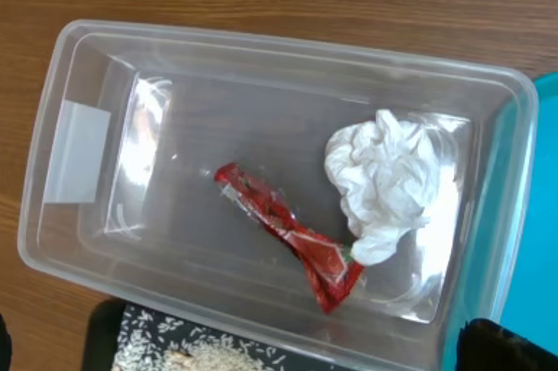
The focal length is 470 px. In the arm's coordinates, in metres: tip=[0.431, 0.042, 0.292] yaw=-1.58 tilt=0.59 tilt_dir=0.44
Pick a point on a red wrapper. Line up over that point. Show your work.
Red wrapper: pixel (331, 270)
Spot straight below the gripper: (331, 242)
Offset right in the image: about 0.000 m
Offset up in the image: about -0.022 m
Image right, in the arm's axes = (cos(yaw), sin(yaw)) = (cos(-1.58), sin(-1.58)) = (-0.009, -1.000)
Image up, in the arm's axes = (-sin(yaw), cos(yaw)) = (1.000, -0.009)
Move = offset right * image right + offset up * image up = 0.000 * (-0.009, -1.000) + (-0.022) * (1.000, -0.009) = (-0.022, 0.000) m
Goal = tip + move = (0.431, 0.042) + (-0.022, 0.000) = (0.409, 0.042) m
Distance to move = sqrt((-0.022)^2 + 0.000^2) = 0.022 m
Lined up already (within 0.02 m)? 0.022 >= 0.02, so no
